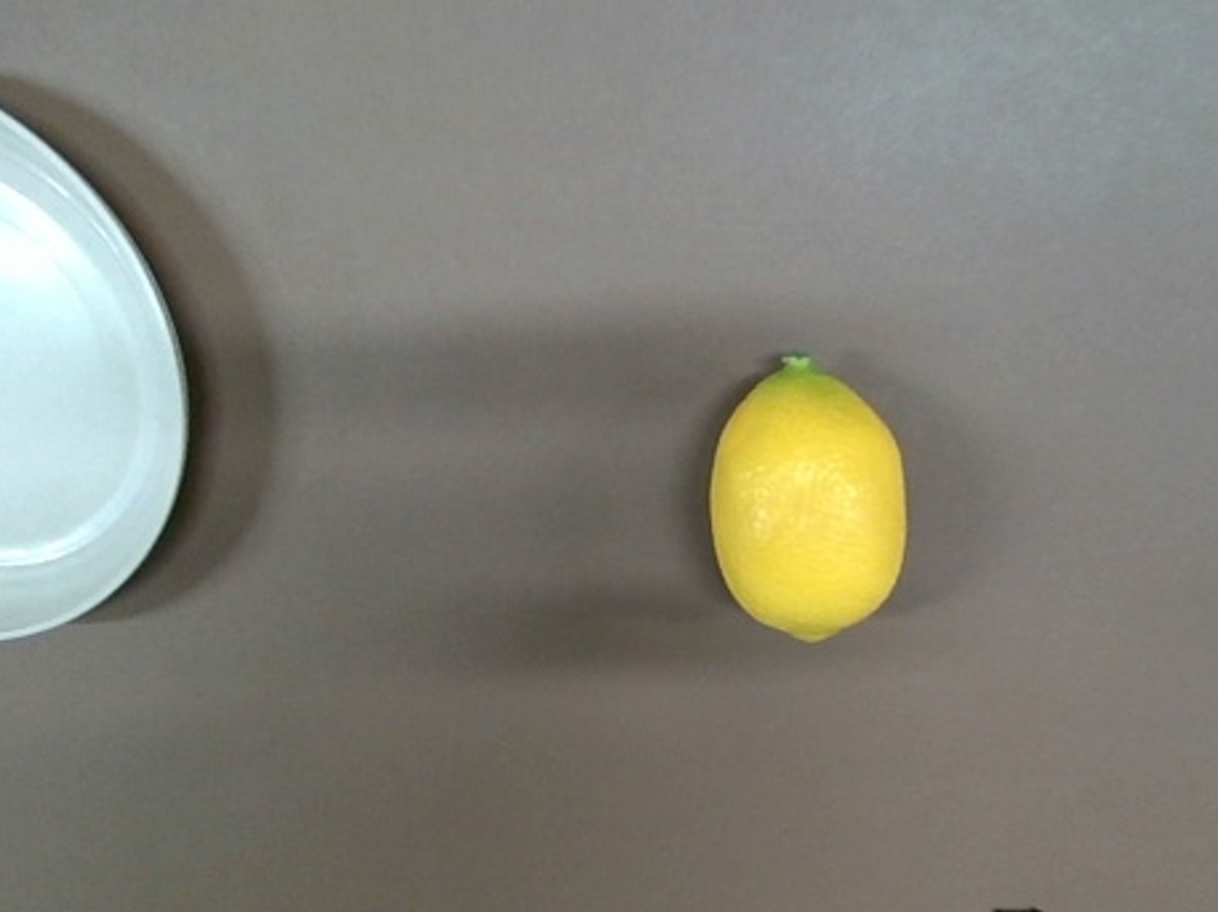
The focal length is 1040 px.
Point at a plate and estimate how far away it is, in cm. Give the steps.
Position in the image: (43, 398)
Edge pixels: (42, 142), (42, 630)
Size in the image = 630 - 142 = 488 px
True size: about 17.3 cm
Depth = focal length * true size / size in the image = 1040 * 17.3 / 488 = 36.9 cm
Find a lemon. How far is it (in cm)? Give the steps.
Position in the image: (808, 478)
Edge pixels: (807, 356), (807, 638)
Size in the image = 638 - 356 = 282 px
True size: about 9.1 cm
Depth = focal length * true size / size in the image = 1040 * 9.1 / 282 = 33.6 cm
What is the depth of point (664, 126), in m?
0.33
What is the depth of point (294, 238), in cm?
35.2
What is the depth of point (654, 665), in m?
0.40
